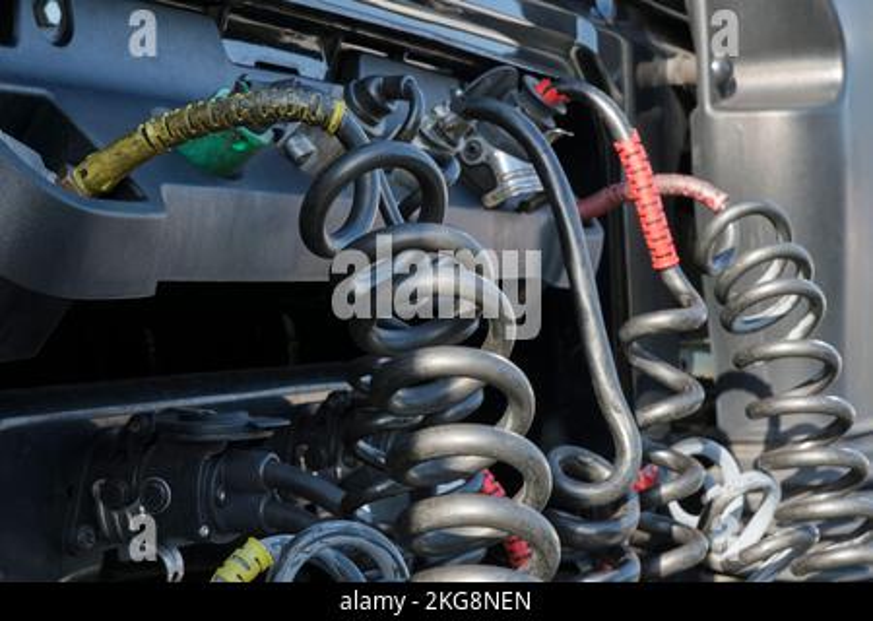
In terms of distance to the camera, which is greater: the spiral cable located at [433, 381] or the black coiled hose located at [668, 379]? the black coiled hose
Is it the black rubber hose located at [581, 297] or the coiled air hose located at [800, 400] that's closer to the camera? the black rubber hose
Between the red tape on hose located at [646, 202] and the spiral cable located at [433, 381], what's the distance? 27.2 cm
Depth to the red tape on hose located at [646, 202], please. 113.2 cm
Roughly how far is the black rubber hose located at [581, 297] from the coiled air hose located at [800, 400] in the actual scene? 27.4 cm
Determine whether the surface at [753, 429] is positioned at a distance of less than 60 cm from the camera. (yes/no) no
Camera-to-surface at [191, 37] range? 97.9 cm
